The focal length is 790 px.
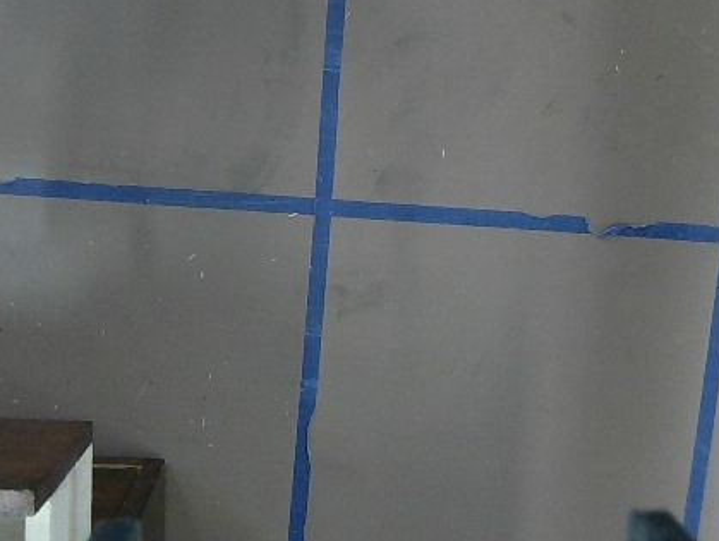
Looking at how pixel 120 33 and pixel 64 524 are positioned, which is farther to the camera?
pixel 120 33

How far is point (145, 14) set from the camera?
432mm

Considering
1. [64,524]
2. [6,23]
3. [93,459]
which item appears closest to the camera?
[64,524]

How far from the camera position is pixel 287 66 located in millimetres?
442

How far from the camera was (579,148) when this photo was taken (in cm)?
46.0

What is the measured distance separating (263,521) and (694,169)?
1.077 feet

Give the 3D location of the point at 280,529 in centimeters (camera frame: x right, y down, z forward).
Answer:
(-4.8, 15.6, 48.4)

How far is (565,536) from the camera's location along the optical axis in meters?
0.497

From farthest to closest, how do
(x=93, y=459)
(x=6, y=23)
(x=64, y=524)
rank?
(x=93, y=459), (x=6, y=23), (x=64, y=524)

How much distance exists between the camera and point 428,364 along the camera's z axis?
47.5cm

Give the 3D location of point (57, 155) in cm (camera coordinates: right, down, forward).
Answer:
(-17.1, -6.5, 44.1)

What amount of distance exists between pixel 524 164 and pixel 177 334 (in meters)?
0.224

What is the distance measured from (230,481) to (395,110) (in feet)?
0.786

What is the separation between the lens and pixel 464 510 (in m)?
0.490

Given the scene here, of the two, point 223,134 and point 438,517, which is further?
point 438,517

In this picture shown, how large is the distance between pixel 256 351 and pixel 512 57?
0.224 meters

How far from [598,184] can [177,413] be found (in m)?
0.280

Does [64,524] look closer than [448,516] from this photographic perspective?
Yes

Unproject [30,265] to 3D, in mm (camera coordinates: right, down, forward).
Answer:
(-190, -3, 450)

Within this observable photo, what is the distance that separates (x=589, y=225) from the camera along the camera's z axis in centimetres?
46.8

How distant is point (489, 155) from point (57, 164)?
24.7cm

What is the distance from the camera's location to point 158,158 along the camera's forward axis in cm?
44.5

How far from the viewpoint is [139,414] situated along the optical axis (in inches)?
18.41
